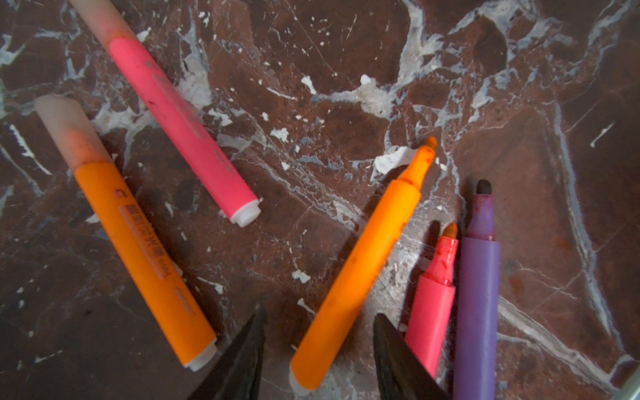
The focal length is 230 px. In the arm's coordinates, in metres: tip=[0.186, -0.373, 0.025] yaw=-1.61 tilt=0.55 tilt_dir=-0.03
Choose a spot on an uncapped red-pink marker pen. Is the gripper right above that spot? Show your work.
Uncapped red-pink marker pen: at (433, 304)
Spot straight below the gripper: (317, 326)
Gap right in the image ~ 0.052 m
Gap up in the image ~ 0.008 m
Image right, in the arm's axes = (cos(yaw), sin(yaw)) = (cos(-1.61), sin(-1.61)) = (-0.039, -0.999)
Image up, in the arm's axes = (-sin(yaw), cos(yaw)) = (0.999, -0.039)
Move = gap right * image right + gap up * image up = 0.052 * (-0.039, -0.999) + 0.008 * (0.999, -0.039) = (0.006, -0.052) m
New position = tip + move = (0.186, -0.373) + (0.006, -0.052) = (0.192, -0.425) m
Distance to move = sqrt(0.006**2 + (-0.052)**2) = 0.052 m
Lined up (within 0.02 m)? 0.052 >= 0.02, so no
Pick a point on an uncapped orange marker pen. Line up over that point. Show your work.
Uncapped orange marker pen: at (366, 249)
Spot straight below the gripper: (317, 326)
Gap right in the image ~ 0.022 m
Gap up in the image ~ 0.031 m
Image right, in the arm's axes = (cos(yaw), sin(yaw)) = (cos(-1.61), sin(-1.61)) = (-0.039, -0.999)
Image up, in the arm's axes = (-sin(yaw), cos(yaw)) = (0.999, -0.039)
Move = gap right * image right + gap up * image up = 0.022 * (-0.039, -0.999) + 0.031 * (0.999, -0.039) = (0.030, -0.023) m
New position = tip + move = (0.186, -0.373) + (0.030, -0.023) = (0.216, -0.396) m
Distance to move = sqrt(0.030**2 + (-0.023)**2) = 0.038 m
Lined up already (within 0.02 m)? 0.038 >= 0.02, so no
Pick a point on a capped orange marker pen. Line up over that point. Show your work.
Capped orange marker pen: at (138, 249)
Spot straight below the gripper: (317, 326)
Gap right in the image ~ -0.079 m
Gap up in the image ~ 0.031 m
Image right, in the arm's axes = (cos(yaw), sin(yaw)) = (cos(-1.61), sin(-1.61)) = (-0.039, -0.999)
Image up, in the arm's axes = (-sin(yaw), cos(yaw)) = (0.999, -0.039)
Move = gap right * image right + gap up * image up = -0.079 * (-0.039, -0.999) + 0.031 * (0.999, -0.039) = (0.034, 0.078) m
New position = tip + move = (0.186, -0.373) + (0.034, 0.078) = (0.220, -0.295) m
Distance to move = sqrt(0.034**2 + 0.078**2) = 0.085 m
Lined up already (within 0.02 m)? 0.085 >= 0.02, so no
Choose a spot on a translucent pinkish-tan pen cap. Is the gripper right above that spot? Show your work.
Translucent pinkish-tan pen cap: at (69, 131)
Spot straight below the gripper: (317, 326)
Gap right in the image ~ -0.113 m
Gap up in the image ~ 0.081 m
Image right, in the arm's axes = (cos(yaw), sin(yaw)) = (cos(-1.61), sin(-1.61)) = (-0.039, -0.999)
Image up, in the arm's axes = (-sin(yaw), cos(yaw)) = (0.999, -0.039)
Move = gap right * image right + gap up * image up = -0.113 * (-0.039, -0.999) + 0.081 * (0.999, -0.039) = (0.085, 0.110) m
New position = tip + move = (0.186, -0.373) + (0.085, 0.110) = (0.271, -0.263) m
Distance to move = sqrt(0.085**2 + 0.110**2) = 0.139 m
Lined up (within 0.02 m)? 0.139 >= 0.02, so no
